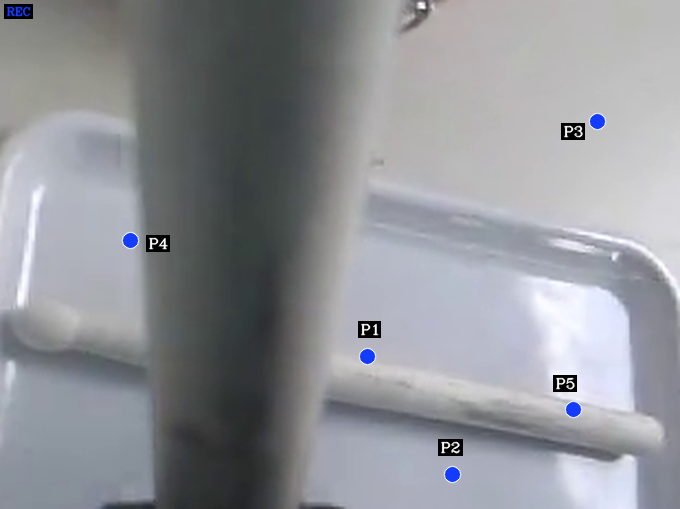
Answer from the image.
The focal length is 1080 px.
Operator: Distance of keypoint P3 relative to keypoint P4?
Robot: 20.3 cm
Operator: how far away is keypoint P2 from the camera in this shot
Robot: 35.3 cm
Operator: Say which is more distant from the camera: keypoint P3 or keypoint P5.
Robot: keypoint P3
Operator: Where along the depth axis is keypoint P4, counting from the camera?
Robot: 32.6 cm
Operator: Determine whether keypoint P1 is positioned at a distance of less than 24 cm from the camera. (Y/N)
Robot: N
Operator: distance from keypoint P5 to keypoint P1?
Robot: 7.4 cm
